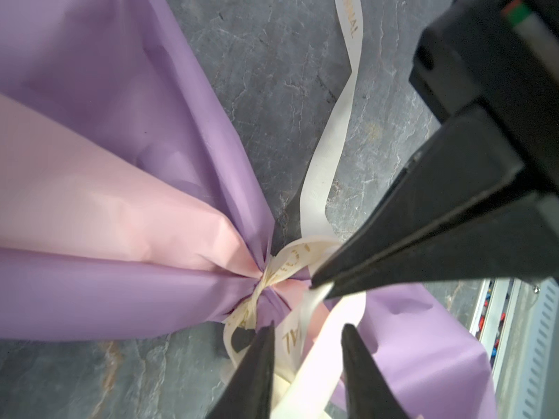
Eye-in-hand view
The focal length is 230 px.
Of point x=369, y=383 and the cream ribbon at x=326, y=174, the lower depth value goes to point x=369, y=383.
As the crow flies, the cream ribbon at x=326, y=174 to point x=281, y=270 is 104 mm.
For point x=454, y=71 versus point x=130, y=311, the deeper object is point x=130, y=311.
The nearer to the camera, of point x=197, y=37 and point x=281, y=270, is point x=281, y=270.
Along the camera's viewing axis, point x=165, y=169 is 143 mm out.
